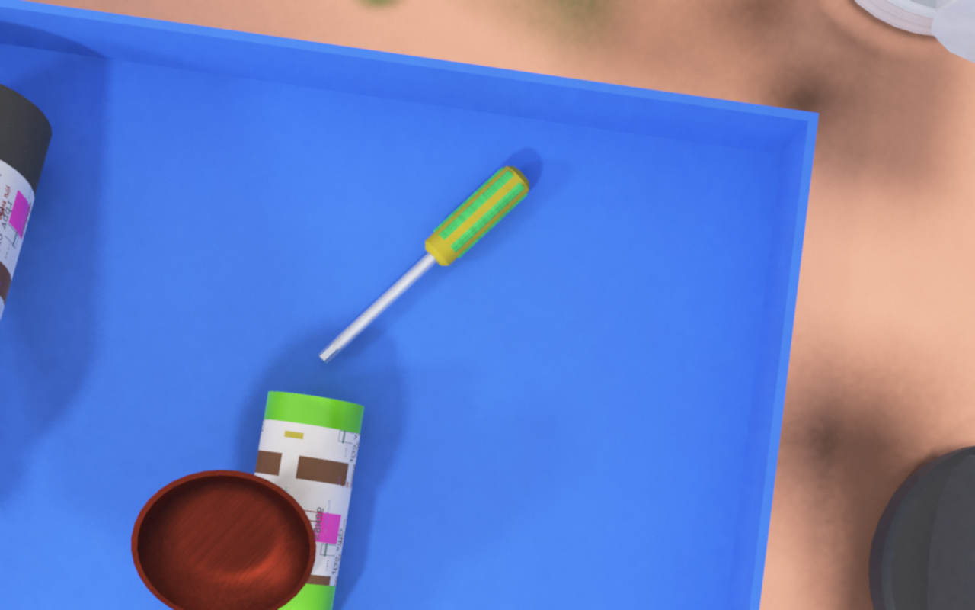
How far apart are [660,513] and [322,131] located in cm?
28.4

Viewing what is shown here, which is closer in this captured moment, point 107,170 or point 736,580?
point 736,580

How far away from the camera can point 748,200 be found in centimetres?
83.4

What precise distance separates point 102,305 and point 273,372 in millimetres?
103

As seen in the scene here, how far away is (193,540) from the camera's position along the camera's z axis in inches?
29.35

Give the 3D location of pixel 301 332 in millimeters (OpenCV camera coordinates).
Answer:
(-103, 15, 825)

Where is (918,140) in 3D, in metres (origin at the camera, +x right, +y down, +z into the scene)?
(0.243, -0.093, 0.842)

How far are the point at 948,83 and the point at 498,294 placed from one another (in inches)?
11.16

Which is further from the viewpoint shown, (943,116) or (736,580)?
(943,116)

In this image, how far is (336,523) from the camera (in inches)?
30.39

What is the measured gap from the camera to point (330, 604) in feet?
2.541

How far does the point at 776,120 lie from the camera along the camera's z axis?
30.51 inches

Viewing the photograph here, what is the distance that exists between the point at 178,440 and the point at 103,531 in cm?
6.3

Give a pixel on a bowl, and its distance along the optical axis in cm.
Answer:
[223,543], 74.8 cm

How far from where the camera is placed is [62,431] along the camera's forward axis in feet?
2.684

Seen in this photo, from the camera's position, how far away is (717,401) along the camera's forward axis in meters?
0.819

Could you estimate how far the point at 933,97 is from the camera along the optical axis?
2.773 ft
